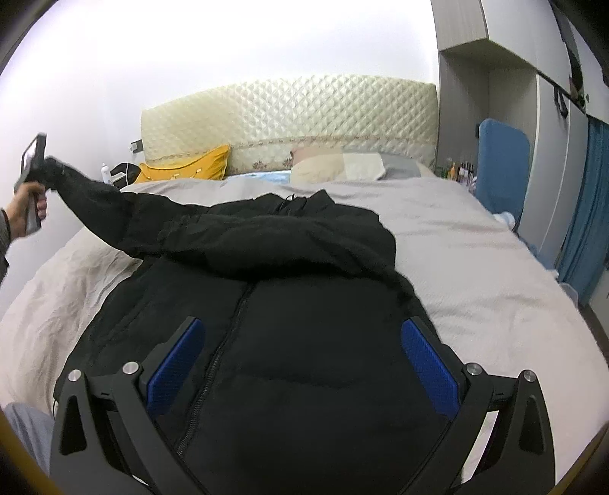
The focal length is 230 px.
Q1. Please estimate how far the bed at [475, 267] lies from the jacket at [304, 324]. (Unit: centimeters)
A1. 40.9

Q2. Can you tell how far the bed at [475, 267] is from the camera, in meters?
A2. 0.415

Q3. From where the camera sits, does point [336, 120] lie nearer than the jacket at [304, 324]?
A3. No

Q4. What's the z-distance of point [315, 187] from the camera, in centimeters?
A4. 81.7

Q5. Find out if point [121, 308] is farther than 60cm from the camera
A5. No

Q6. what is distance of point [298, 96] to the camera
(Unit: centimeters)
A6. 99.9

